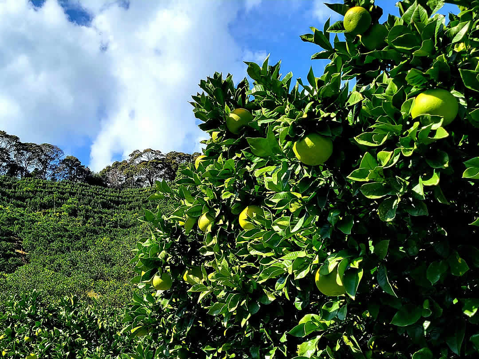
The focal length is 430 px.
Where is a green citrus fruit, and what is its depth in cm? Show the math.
Pixel: (436, 105)
Endpoints: (414, 102), (458, 107)
Size in pixels = √((458 - 414)² + (107 - 102)²) = 44 px
Real size ≈ 8.2 cm
Depth = focal length · real size / size in pixels = 430 · 8.2 / 44 = 80.1 cm
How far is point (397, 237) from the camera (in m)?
0.940
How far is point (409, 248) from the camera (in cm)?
89.6
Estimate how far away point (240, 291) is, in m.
1.128
